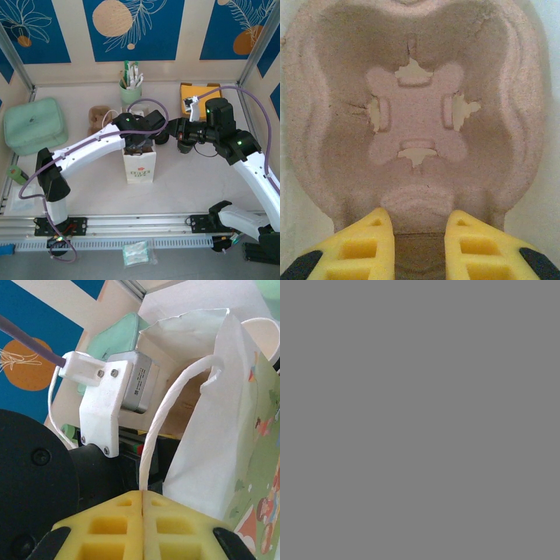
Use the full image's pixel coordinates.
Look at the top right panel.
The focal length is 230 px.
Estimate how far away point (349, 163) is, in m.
0.107
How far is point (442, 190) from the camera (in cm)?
8.4
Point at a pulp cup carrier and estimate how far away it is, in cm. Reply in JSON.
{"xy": [416, 122], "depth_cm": 12.4}
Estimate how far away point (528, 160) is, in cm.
8.3
